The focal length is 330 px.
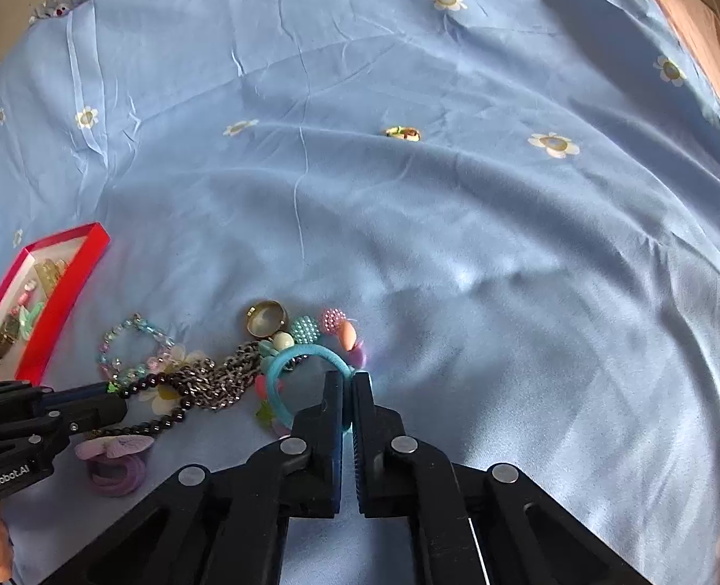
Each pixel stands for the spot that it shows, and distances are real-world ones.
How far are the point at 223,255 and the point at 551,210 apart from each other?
0.209 meters

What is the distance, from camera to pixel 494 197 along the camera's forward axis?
7.03 inches

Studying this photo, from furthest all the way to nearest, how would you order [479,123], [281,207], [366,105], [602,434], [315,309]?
[366,105] → [479,123] → [281,207] → [315,309] → [602,434]

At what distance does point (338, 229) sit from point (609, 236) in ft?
0.525

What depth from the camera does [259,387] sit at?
5.49 inches

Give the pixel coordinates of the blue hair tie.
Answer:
(282, 362)

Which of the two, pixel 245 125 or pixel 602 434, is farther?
pixel 245 125

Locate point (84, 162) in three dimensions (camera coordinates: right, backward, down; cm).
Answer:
(-47.3, -38.3, -22.9)

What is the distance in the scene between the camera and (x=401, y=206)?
192mm

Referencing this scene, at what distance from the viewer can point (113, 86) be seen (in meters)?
0.350

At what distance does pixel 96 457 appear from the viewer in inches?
4.39

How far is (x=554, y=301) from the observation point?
140 millimetres

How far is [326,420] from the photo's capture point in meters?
0.091

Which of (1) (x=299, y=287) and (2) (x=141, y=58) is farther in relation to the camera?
(2) (x=141, y=58)

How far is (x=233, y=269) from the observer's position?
19.9cm

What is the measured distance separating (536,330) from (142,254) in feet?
0.968

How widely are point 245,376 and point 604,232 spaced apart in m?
0.206

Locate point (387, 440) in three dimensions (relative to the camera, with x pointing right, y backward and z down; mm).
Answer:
(8, -83, 40)
